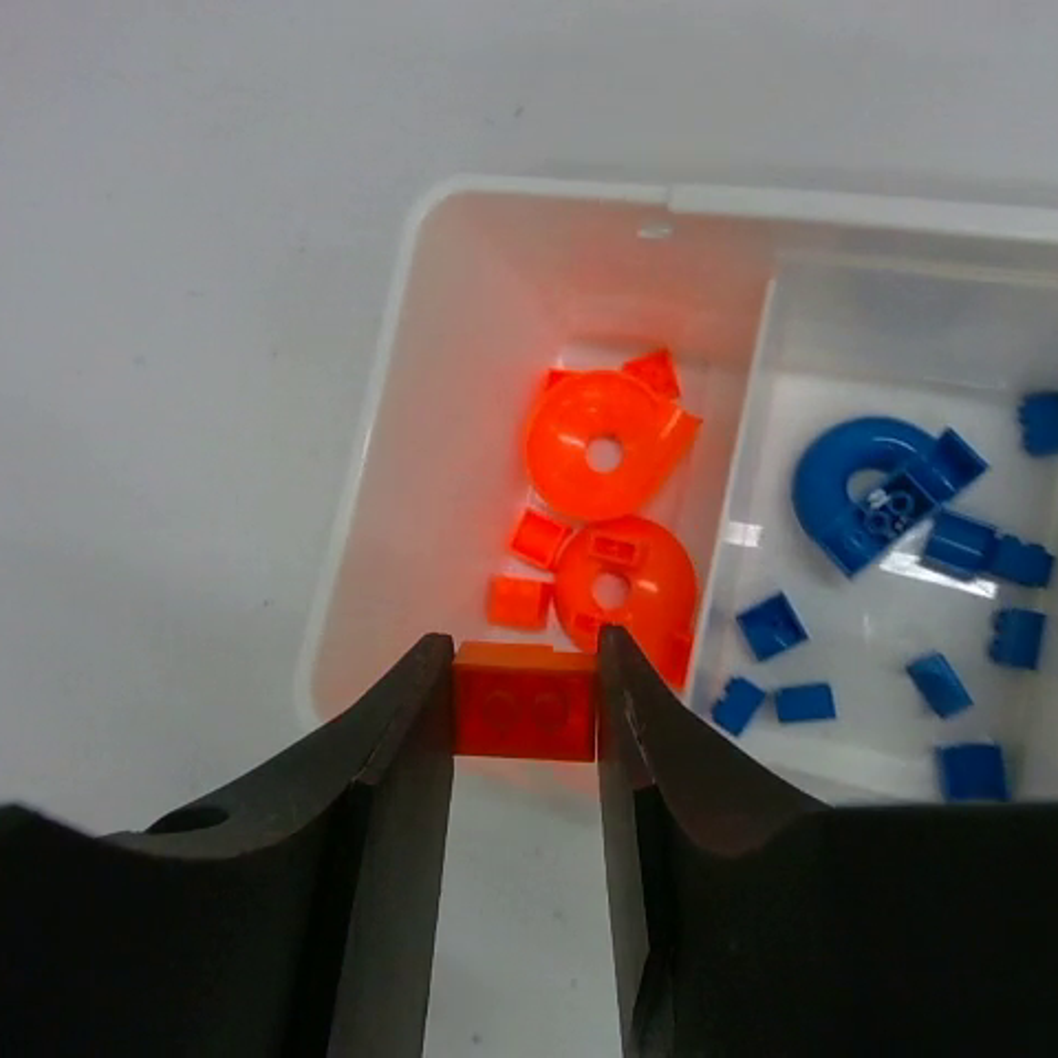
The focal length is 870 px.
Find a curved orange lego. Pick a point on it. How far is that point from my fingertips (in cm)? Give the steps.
Where the fingertips would meet: at (527, 648), depth: about 14.9 cm
Curved orange lego: at (594, 406), depth: about 27.1 cm
Ahead = object depth - fingertip depth = 27.1 - 14.9 = 12.2 cm
Right of the fingertips: about 1.7 cm
Down from the fingertips: about -5.9 cm
Distance = sqrt(ahead^2 + right^2 + down^2) = sqrt(12.2^2 + 1.7^2 + (-5.9)^2) = 13.7 cm
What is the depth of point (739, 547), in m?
0.26
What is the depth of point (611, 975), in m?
0.27
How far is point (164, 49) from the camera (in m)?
0.36
